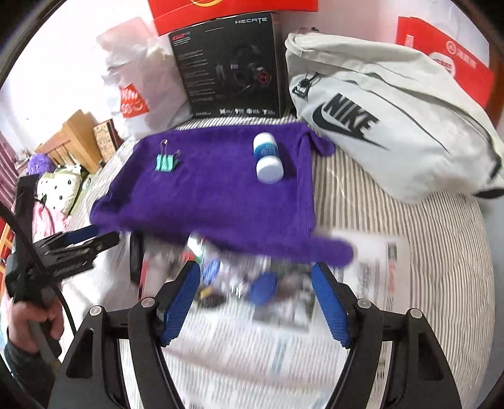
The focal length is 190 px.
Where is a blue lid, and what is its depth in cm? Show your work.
Pixel: (263, 288)
Edges: (251, 284), (275, 292)
Size in pixels = √((275 - 251)² + (292 - 284)²) = 25 px
Physical size ≈ 2.3 cm
Depth = focal length · physical size / size in pixels = 190 · 2.3 / 25 = 17.5 cm
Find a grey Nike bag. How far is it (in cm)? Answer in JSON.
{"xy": [386, 103], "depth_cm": 17.5}
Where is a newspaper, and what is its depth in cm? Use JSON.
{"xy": [238, 354], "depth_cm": 15.6}
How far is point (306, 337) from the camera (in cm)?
16.0
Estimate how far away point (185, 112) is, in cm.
39.9
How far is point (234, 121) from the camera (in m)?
0.387
